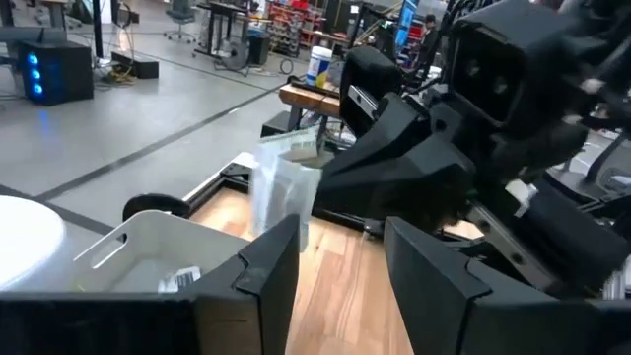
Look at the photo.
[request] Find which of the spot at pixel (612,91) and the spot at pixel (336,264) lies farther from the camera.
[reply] The spot at pixel (336,264).
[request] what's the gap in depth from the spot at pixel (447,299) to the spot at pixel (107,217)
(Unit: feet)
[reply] 5.5 feet.
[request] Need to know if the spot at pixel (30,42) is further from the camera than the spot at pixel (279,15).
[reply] No.
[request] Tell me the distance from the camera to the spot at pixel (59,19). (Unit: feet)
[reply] 9.6 feet.
